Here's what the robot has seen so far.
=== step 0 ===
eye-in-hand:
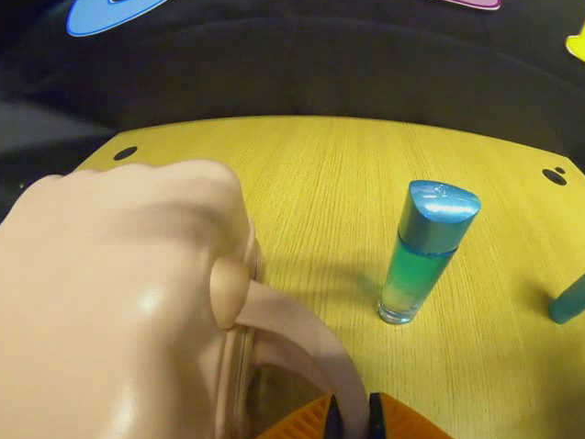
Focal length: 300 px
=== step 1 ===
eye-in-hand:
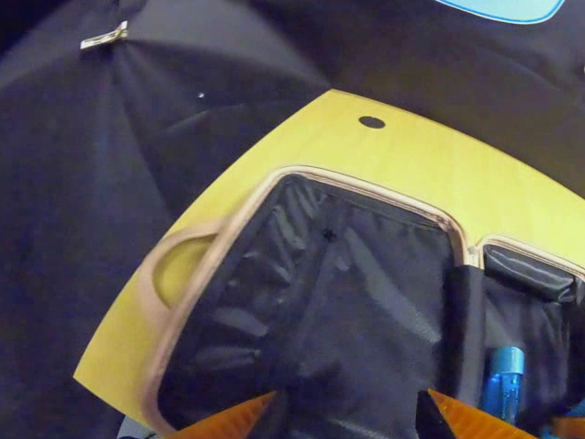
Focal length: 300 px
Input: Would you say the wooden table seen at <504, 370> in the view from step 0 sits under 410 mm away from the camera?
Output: Yes.
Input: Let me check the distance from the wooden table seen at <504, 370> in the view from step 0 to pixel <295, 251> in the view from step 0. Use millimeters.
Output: ~240 mm.
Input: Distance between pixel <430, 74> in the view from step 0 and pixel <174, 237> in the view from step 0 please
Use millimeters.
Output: ~508 mm.
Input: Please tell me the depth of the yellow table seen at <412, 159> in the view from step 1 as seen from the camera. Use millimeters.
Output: ~499 mm.
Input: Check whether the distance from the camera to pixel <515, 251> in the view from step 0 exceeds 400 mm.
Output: No.
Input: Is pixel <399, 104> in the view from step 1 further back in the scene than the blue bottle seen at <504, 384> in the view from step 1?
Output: Yes.
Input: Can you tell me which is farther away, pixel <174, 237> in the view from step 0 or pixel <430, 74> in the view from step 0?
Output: Pixel <430, 74> in the view from step 0.
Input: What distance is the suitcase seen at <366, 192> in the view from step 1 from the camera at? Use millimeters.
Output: ~320 mm.
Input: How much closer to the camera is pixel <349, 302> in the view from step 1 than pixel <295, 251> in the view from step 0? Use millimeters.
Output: 60 mm.
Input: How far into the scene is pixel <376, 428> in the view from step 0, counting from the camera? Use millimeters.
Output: ~86 mm.
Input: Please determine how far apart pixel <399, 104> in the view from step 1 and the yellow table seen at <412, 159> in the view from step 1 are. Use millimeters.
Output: ~232 mm.
